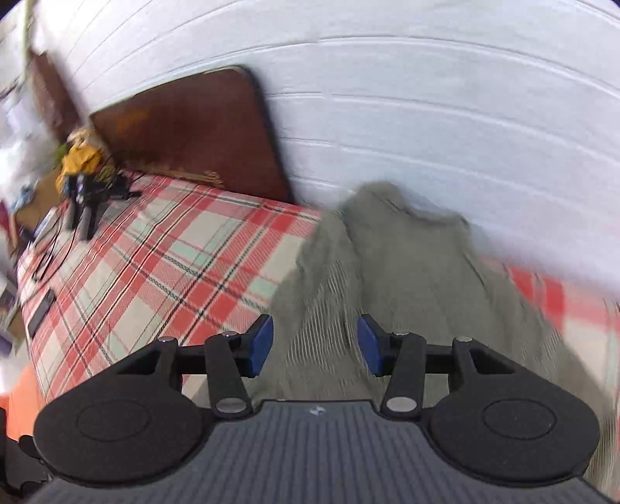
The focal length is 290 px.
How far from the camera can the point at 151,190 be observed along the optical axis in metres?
0.629

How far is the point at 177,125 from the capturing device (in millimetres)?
470

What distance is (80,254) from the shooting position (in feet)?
1.855

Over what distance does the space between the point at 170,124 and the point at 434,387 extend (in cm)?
60.3

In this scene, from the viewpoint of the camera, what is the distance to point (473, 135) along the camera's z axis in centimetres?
25.8

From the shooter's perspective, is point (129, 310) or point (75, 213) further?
point (75, 213)

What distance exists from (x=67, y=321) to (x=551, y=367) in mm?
789

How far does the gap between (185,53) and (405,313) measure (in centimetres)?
48.5

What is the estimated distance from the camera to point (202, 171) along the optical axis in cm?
54.4

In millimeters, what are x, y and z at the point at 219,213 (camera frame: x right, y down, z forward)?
(-168, -87, 495)

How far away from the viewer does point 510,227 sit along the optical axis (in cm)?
31.2

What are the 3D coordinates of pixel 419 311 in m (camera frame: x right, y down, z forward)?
(0.112, 0.052, 0.291)

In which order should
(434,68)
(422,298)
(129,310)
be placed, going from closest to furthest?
1. (434,68)
2. (422,298)
3. (129,310)

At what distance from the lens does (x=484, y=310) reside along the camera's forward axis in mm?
267

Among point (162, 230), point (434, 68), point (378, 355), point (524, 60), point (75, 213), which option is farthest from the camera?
point (75, 213)

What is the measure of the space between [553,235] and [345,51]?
328 mm

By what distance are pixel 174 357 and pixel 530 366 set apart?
299 mm

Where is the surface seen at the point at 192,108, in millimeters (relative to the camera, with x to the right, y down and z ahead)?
(-206, -261, 415)

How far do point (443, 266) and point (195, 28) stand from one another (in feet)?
1.526

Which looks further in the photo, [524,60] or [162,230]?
[162,230]

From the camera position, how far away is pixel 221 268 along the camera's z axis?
41.2 cm

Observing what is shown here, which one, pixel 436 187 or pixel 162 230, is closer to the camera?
pixel 436 187

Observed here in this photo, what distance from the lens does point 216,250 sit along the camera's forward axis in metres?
0.438
